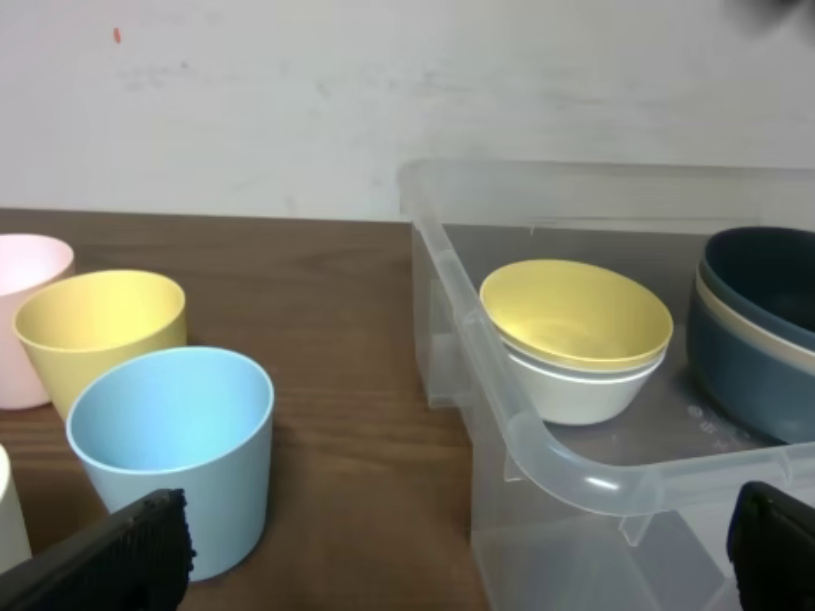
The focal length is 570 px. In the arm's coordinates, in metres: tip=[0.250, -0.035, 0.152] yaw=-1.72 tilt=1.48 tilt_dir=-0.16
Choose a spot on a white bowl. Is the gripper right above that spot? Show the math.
White bowl: pixel (578, 398)
Where the gripper would land: below the picture
Offset right in the picture ~ 0.092 m
Offset up in the picture ~ 0.198 m
Picture right, in the arm's axes = (cos(yaw), sin(yaw)) = (cos(-1.72), sin(-1.72)) = (-0.149, -0.989)
Picture up, in the arm's axes = (-sin(yaw), cos(yaw)) = (0.989, -0.149)
Move = offset right * picture right + offset up * picture up = 0.092 * (-0.149, -0.989) + 0.198 * (0.989, -0.149) = (0.182, -0.120) m
Goal = tip + move = (0.250, -0.035) + (0.182, -0.120) = (0.432, -0.155) m
Distance to move = sqrt(0.182**2 + (-0.120)**2) = 0.218 m
Lined up (within 0.02 m)? 0.218 >= 0.02, so no
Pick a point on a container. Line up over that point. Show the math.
Container: pixel (606, 496)
Where the gripper would land: below the picture
Offset right in the picture ~ 0.047 m
Offset up in the picture ~ 0.039 m
Picture right, in the arm's axes = (cos(yaw), sin(yaw)) = (cos(-1.72), sin(-1.72)) = (-0.149, -0.989)
Picture up, in the arm's axes = (-sin(yaw), cos(yaw)) = (0.989, -0.149)
Move = offset right * picture right + offset up * picture up = 0.047 * (-0.149, -0.989) + 0.039 * (0.989, -0.149) = (0.032, -0.052) m
Goal = tip + move = (0.250, -0.035) + (0.032, -0.052) = (0.282, -0.087) m
Distance to move = sqrt(0.032**2 + (-0.052)**2) = 0.061 m
Already lined up (within 0.02 m)? 0.061 >= 0.02, so no
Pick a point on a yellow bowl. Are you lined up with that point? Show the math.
Yellow bowl: pixel (582, 320)
Where the gripper would land: below the picture
Offset right in the picture ~ 0.111 m
Offset up in the picture ~ 0.286 m
Picture right, in the arm's axes = (cos(yaw), sin(yaw)) = (cos(-1.72), sin(-1.72)) = (-0.149, -0.989)
Picture up, in the arm's axes = (-sin(yaw), cos(yaw)) = (0.989, -0.149)
Move = offset right * picture right + offset up * picture up = 0.111 * (-0.149, -0.989) + 0.286 * (0.989, -0.149) = (0.266, -0.152) m
Goal = tip + move = (0.250, -0.035) + (0.266, -0.152) = (0.516, -0.187) m
Distance to move = sqrt(0.266**2 + (-0.152)**2) = 0.306 m
Lined up (within 0.02 m)? 0.306 >= 0.02, so no
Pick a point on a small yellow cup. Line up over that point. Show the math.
Small yellow cup: pixel (105, 316)
Where the gripper would land: below the picture
Offset right in the picture ~ -0.180 m
Offset up in the picture ~ 0.202 m
Picture right, in the arm's axes = (cos(yaw), sin(yaw)) = (cos(-1.72), sin(-1.72)) = (-0.149, -0.989)
Picture up, in the arm's axes = (-sin(yaw), cos(yaw)) = (0.989, -0.149)
Move = offset right * picture right + offset up * picture up = -0.180 * (-0.149, -0.989) + 0.202 * (0.989, -0.149) = (0.227, 0.148) m
Goal = tip + move = (0.250, -0.035) + (0.227, 0.148) = (0.477, 0.113) m
Distance to move = sqrt(0.227**2 + 0.148**2) = 0.271 m
Already lined up (within 0.02 m)? 0.271 >= 0.02, so no
